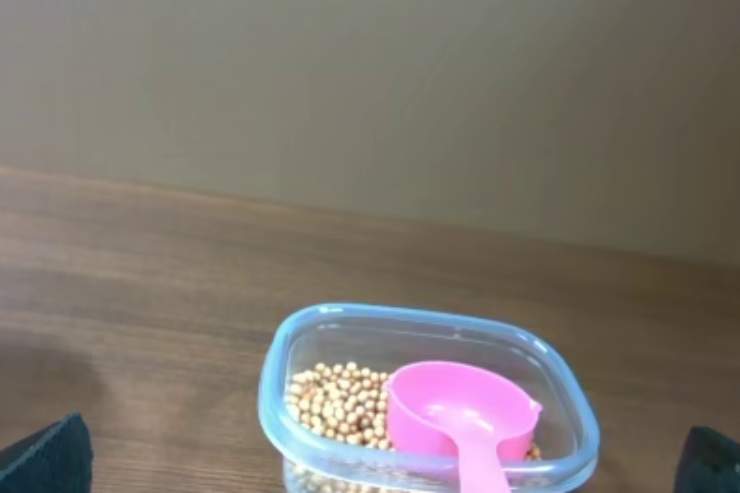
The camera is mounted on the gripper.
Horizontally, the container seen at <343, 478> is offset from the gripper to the left.
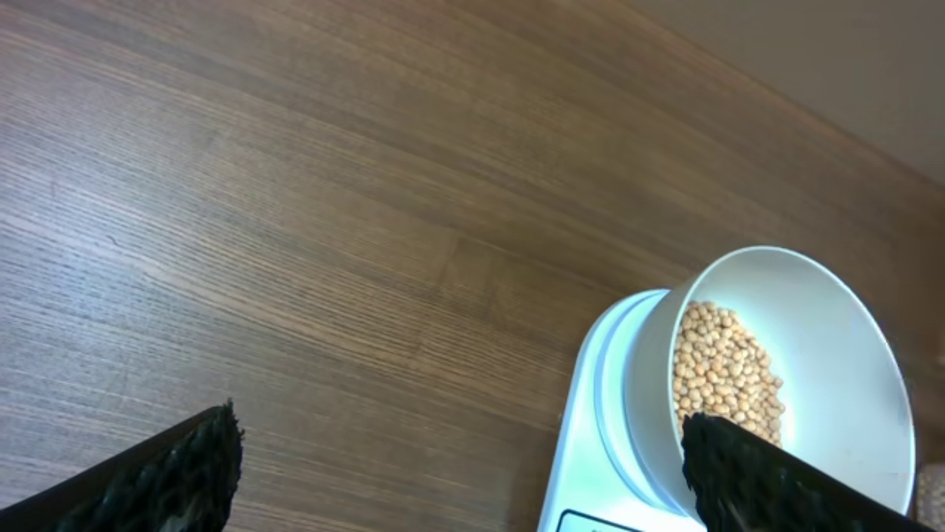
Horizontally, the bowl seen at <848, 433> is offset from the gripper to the right.
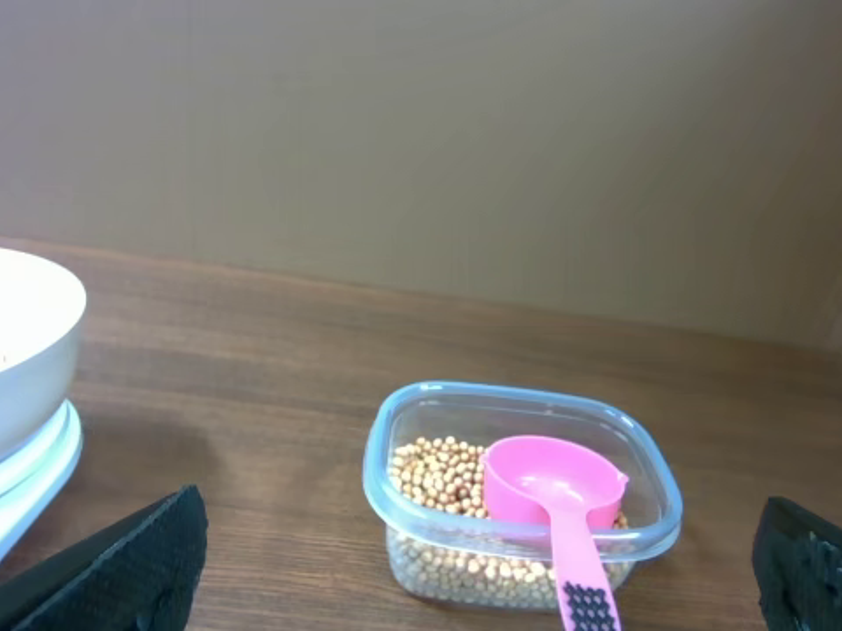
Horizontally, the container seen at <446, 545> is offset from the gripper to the left.
